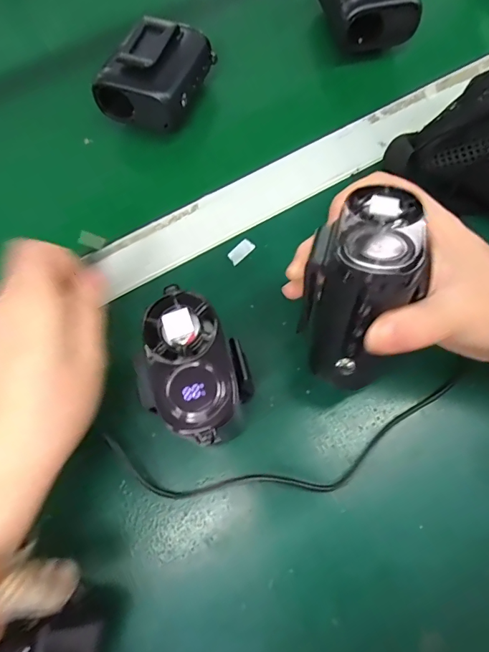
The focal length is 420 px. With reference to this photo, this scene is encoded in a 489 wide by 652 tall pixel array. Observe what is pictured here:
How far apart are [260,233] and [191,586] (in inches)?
8.88

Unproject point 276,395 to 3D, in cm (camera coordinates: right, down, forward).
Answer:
(2.0, 4.4, 26.6)

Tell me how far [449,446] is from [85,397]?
0.209m

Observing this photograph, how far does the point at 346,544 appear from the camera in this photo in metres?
0.237

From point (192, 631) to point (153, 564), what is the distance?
1.54 inches

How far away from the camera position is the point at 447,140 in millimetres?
275

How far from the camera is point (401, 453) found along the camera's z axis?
0.254 meters

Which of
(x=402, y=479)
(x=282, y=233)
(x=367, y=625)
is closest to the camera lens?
(x=367, y=625)

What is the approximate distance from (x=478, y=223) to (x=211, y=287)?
19.4 centimetres

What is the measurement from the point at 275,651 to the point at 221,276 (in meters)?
0.218

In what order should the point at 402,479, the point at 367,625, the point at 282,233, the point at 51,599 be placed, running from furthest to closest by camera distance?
1. the point at 282,233
2. the point at 402,479
3. the point at 367,625
4. the point at 51,599

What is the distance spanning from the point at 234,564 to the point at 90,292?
0.169 m

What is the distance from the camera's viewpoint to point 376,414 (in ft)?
0.856

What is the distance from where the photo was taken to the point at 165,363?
0.192 m

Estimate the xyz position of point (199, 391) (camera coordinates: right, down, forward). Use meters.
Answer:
(-0.020, 0.029, 0.186)

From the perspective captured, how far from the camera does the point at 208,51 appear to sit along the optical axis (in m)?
0.338

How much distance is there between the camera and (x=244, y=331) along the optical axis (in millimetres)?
278

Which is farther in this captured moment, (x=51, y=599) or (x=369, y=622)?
(x=369, y=622)

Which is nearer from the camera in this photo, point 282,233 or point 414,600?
point 414,600

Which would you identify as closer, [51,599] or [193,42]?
[51,599]

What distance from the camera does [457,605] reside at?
0.227 metres

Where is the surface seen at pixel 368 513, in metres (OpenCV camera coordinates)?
(0.071, 0.107, 0.243)

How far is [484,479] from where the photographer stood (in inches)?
9.71
